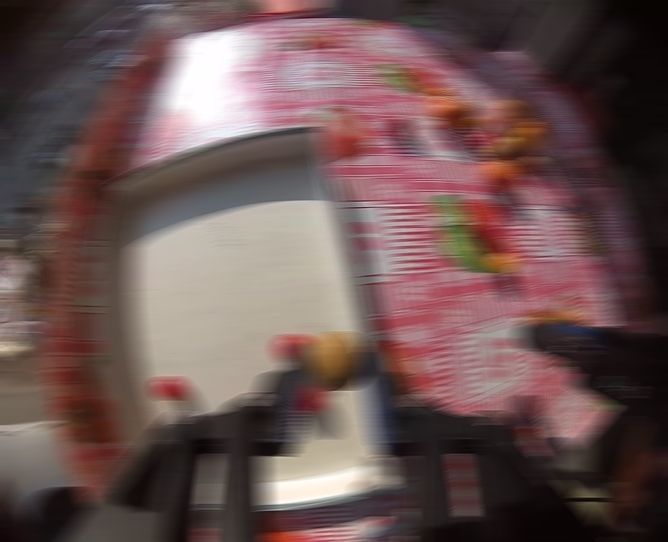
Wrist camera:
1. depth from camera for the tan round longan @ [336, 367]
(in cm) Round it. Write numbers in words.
ten centimetres
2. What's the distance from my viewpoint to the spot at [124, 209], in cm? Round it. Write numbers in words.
eighteen centimetres
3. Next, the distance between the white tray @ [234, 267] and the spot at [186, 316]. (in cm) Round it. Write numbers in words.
six centimetres
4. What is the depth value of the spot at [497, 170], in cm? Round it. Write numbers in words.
twenty-one centimetres
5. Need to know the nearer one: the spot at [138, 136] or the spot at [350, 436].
the spot at [350, 436]
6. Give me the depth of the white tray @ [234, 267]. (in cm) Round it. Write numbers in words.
nineteen centimetres
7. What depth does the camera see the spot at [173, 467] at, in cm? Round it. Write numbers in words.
four centimetres
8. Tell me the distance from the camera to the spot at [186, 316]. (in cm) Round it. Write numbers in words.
eighteen centimetres
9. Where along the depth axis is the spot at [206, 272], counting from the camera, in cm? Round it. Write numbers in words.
nineteen centimetres
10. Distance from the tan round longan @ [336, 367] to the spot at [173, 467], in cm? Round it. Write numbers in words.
eight centimetres
